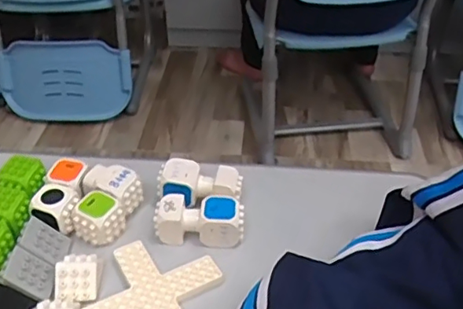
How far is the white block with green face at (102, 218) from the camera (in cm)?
43.9
